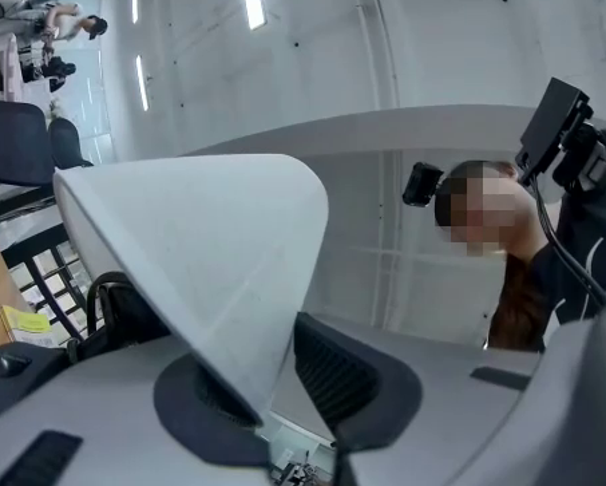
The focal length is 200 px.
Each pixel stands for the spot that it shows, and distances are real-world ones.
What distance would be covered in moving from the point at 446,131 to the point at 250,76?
9.968 ft

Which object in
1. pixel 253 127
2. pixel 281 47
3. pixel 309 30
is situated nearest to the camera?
pixel 309 30

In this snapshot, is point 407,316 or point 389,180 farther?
point 407,316

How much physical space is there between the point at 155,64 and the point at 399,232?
5.936 m

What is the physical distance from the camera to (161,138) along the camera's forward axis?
3627 millimetres

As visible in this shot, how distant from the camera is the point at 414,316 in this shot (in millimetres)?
2848

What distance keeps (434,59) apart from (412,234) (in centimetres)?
192.0

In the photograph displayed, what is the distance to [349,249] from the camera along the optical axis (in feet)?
9.580

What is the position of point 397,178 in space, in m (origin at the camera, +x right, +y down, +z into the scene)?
(1.074, -0.689, 2.123)

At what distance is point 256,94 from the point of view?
8.524 feet

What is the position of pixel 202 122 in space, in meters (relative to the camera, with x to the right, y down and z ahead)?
(-1.971, -2.404, 3.294)

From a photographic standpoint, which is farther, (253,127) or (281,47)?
(253,127)

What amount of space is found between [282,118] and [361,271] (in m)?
2.517

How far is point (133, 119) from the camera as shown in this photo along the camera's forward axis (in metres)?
3.159

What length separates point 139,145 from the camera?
347.7cm

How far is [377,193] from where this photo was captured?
231.9cm

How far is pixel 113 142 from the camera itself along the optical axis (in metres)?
3.010

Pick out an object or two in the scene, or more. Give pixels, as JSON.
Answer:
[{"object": "shade", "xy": [204, 251]}]
